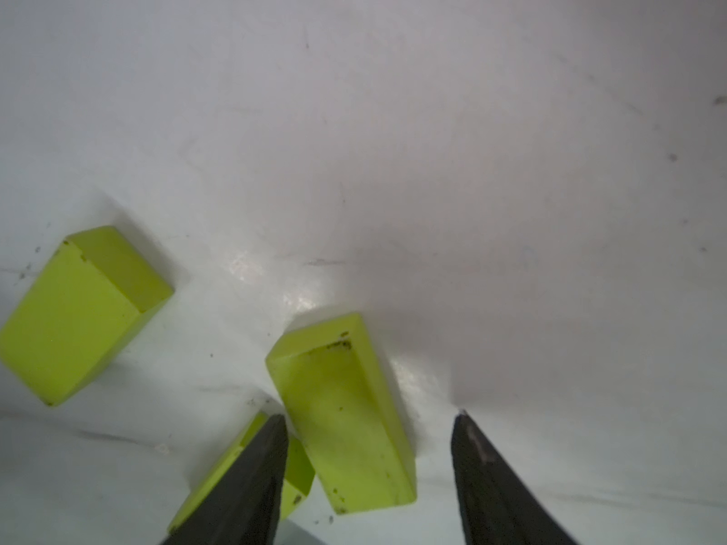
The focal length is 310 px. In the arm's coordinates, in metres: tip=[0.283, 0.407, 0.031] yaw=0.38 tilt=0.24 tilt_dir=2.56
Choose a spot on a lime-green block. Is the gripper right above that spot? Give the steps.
Lime-green block: pixel (97, 292)
Going straight down, the gripper lands at: (364, 431)
Error right in the picture: about -0.081 m
Error up in the picture: about 0.040 m
Picture right, in the arm's axes = (cos(yaw), sin(yaw)) = (cos(0.38), sin(0.38)) = (0.929, 0.371)
Picture up, in the arm's axes = (-sin(yaw), cos(yaw)) = (-0.371, 0.929)
Move = error right * picture right + error up * picture up = -0.081 * (0.929, 0.371) + 0.040 * (-0.371, 0.929) = (-0.090, 0.007) m
New position = tip + move = (0.283, 0.407) + (-0.090, 0.007) = (0.193, 0.414) m
Distance to move = sqrt((-0.090)^2 + 0.007^2) = 0.090 m
Lined up (within 0.02 m)? 0.090 >= 0.02, so no
